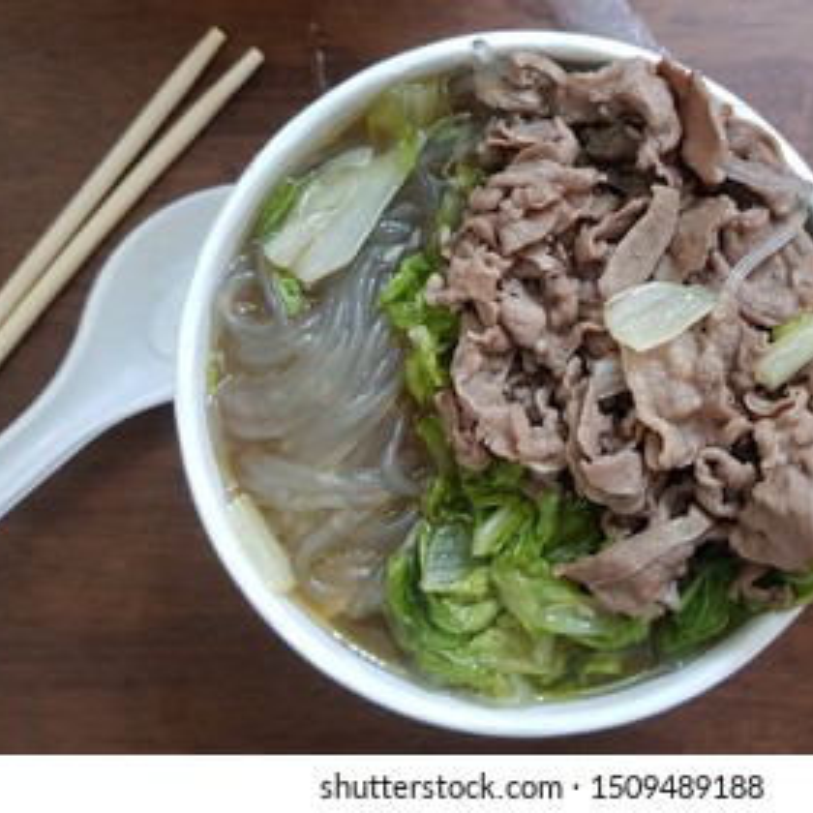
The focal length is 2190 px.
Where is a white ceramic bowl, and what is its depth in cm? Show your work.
Location: (213, 480)
Edge pixels: (323, 97), (538, 736)
Span in the image = √((538 − 323)² + (736 − 97)²) = 674 px
Real span ≈ 16.2 cm
Distance = focal length × real span ÷ span in the image = 2190 × 16.2 ÷ 674 = 52.6 cm
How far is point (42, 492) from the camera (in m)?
0.60
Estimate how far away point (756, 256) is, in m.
0.51
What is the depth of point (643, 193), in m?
0.52
